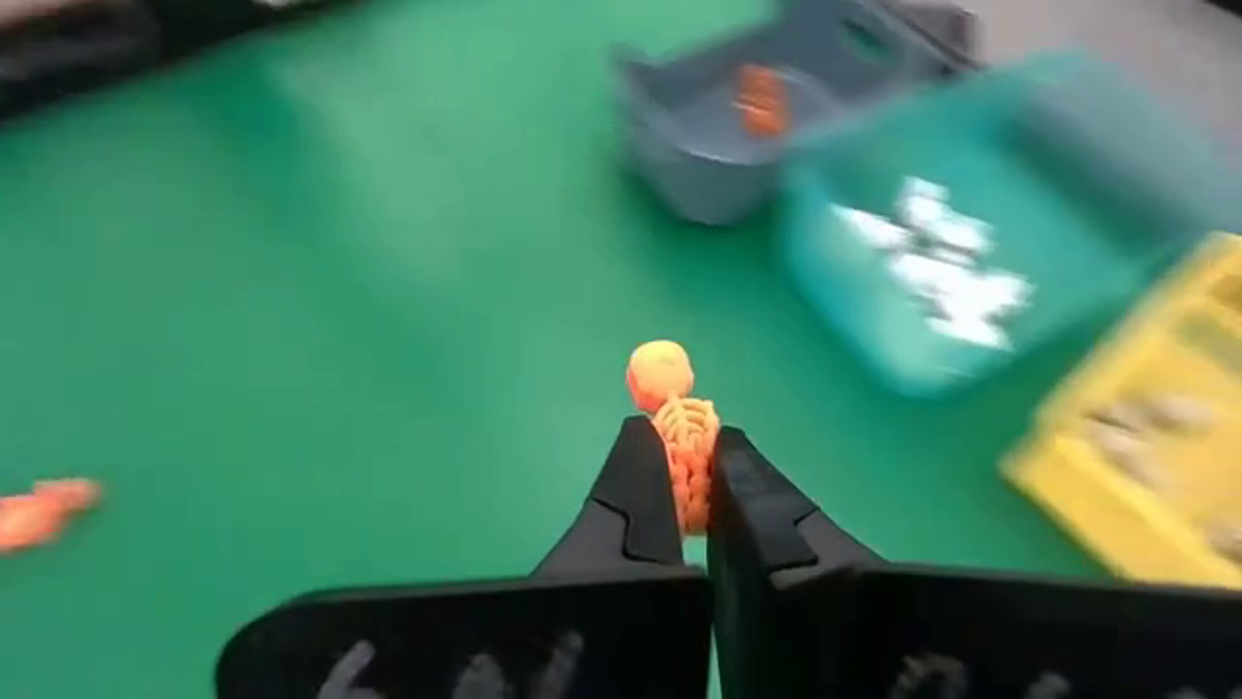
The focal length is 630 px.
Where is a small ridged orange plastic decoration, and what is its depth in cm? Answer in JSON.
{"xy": [761, 86], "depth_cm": 38.8}
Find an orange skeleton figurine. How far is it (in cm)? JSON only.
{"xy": [35, 513], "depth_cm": 24.8}
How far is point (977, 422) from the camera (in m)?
0.297
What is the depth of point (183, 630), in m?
0.242
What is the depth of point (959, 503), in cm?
27.9
